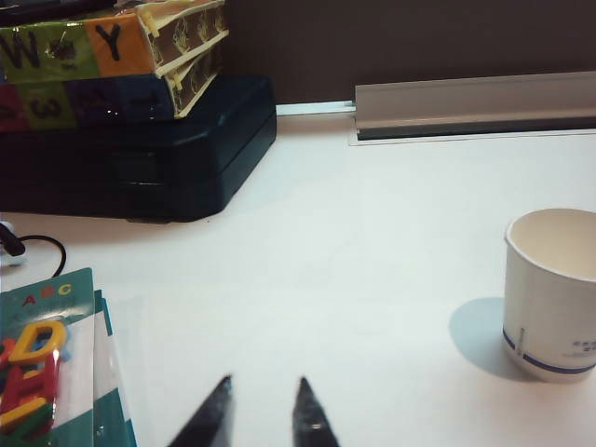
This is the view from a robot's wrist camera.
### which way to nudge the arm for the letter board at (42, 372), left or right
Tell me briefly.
Hmm, left.

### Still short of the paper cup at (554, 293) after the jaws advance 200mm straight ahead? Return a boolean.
False

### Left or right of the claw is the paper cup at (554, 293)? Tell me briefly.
right

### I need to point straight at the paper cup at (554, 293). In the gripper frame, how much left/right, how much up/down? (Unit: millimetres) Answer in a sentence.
To line the gripper up with the paper cup at (554, 293) in its own frame, it should move 134mm to the right and 56mm down.

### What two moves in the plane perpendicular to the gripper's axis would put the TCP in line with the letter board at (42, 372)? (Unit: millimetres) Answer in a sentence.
Move the gripper 139mm to the left and 108mm down.

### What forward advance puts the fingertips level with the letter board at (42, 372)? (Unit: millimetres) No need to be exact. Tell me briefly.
101mm in the pointing direction.

